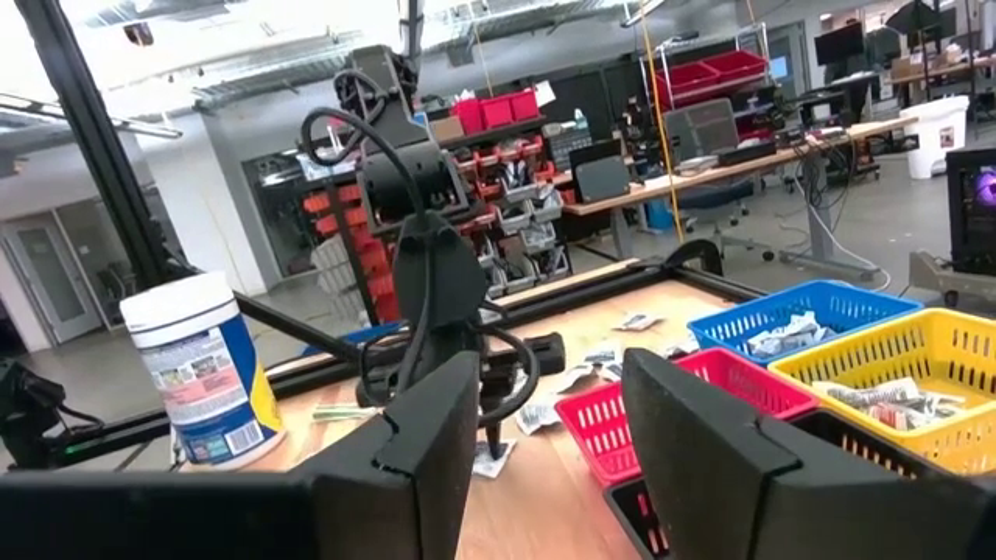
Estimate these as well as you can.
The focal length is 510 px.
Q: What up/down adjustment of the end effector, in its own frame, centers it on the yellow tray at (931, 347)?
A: Down 5.0 inches.
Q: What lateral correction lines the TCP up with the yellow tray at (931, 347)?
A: Right 12.8 inches.
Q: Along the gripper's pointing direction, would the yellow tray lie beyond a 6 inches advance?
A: Yes.
